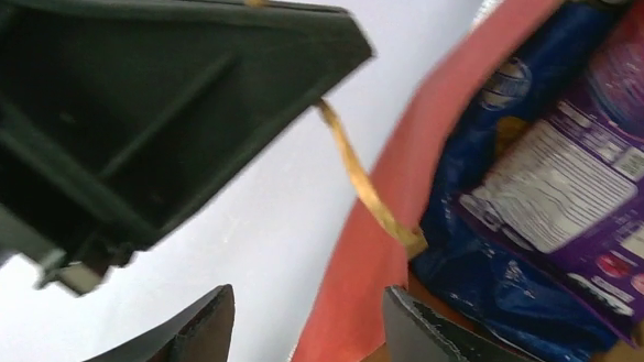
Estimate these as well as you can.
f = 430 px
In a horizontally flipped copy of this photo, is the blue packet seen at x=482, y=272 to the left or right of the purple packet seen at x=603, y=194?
right

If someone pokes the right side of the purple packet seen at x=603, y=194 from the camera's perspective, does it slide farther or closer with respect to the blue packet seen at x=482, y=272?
closer

